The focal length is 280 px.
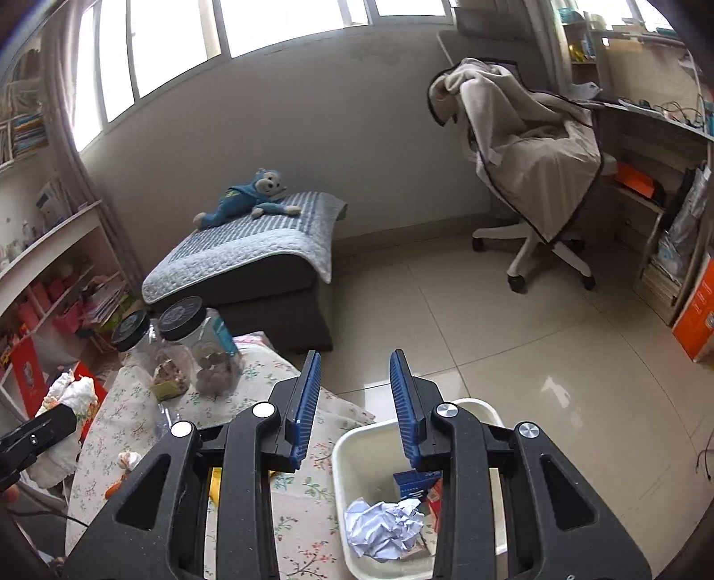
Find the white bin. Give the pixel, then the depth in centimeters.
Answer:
[353, 450], 33.2 centimeters

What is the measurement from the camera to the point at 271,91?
0.874 metres

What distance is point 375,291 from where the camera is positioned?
104.7 centimetres

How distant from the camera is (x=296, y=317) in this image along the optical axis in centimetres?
73.8

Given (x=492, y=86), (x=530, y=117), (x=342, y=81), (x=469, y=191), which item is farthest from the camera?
(x=469, y=191)

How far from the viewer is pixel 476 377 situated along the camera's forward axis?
0.653 m

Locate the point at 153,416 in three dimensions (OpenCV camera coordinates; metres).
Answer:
(-0.405, 0.248, 0.391)

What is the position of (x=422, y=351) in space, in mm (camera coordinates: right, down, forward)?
(188, 171, 767)

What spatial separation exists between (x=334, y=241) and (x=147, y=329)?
39.12 inches

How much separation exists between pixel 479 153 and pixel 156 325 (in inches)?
34.12

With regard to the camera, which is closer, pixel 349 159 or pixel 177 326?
pixel 177 326

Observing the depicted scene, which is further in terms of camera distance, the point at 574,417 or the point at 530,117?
the point at 530,117

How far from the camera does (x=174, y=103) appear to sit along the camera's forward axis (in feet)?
2.643

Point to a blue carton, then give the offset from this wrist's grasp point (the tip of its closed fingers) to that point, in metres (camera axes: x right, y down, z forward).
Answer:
(413,484), offset (0.100, 0.313, 0.273)

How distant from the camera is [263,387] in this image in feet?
1.419

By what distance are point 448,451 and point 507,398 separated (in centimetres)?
65.9

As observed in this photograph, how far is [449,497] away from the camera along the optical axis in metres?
0.048

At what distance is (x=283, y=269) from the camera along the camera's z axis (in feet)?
2.087

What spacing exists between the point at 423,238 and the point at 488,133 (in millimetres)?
720
